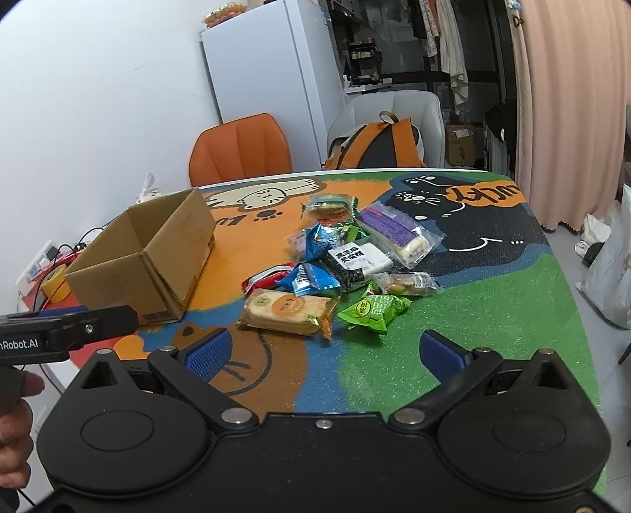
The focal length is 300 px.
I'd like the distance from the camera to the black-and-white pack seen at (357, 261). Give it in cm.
It's 30.1 cm away.

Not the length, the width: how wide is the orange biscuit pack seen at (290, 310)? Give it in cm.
Probably around 3.9 cm.

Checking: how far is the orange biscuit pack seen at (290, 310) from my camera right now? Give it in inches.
About 10.4 in from the camera.

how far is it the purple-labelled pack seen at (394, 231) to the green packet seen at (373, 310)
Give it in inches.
It comes to 5.2 in.

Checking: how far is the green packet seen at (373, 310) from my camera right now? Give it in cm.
It's 24.3 cm away.

